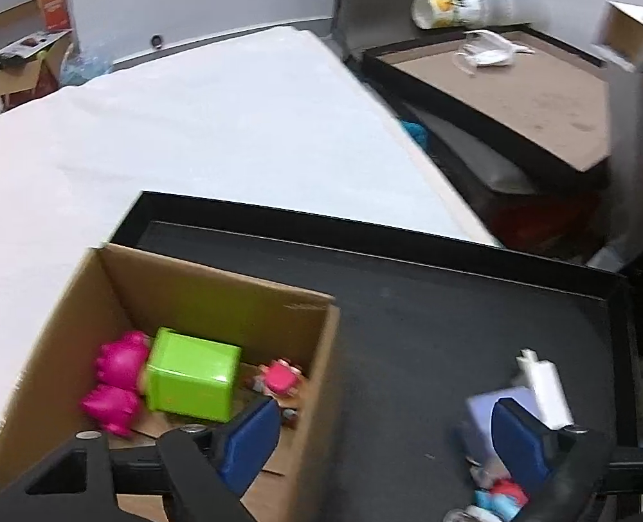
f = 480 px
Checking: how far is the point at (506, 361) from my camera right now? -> I'd say 333 mm.
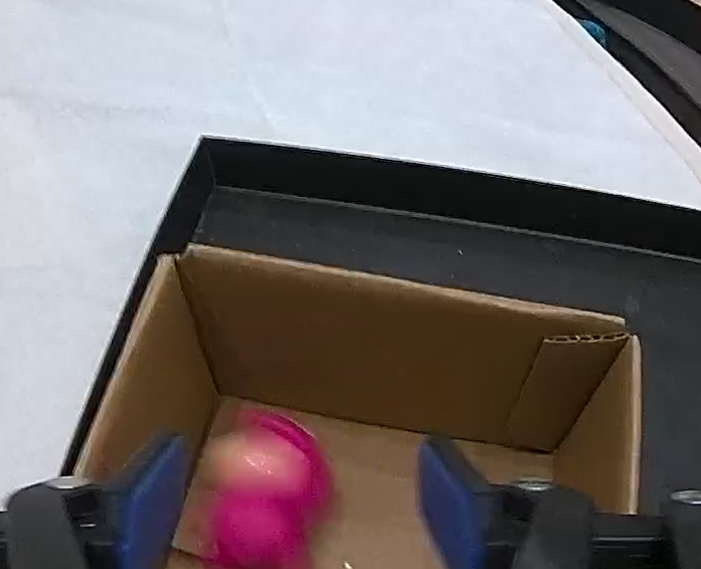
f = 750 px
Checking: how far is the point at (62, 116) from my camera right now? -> I'd say 433 mm.
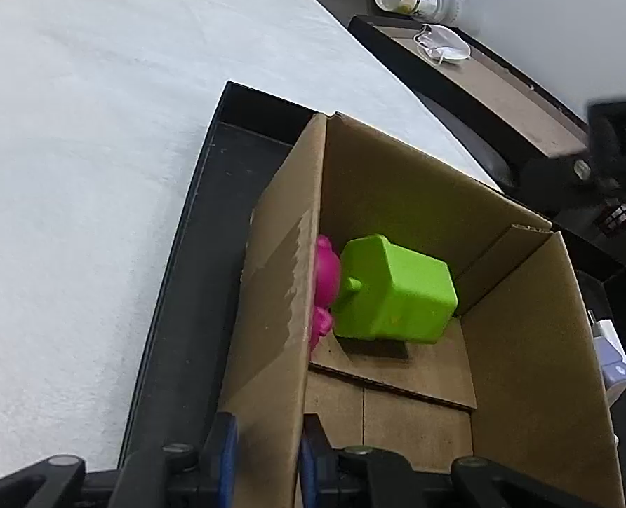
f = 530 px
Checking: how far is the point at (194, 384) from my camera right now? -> I'd say 237 mm.
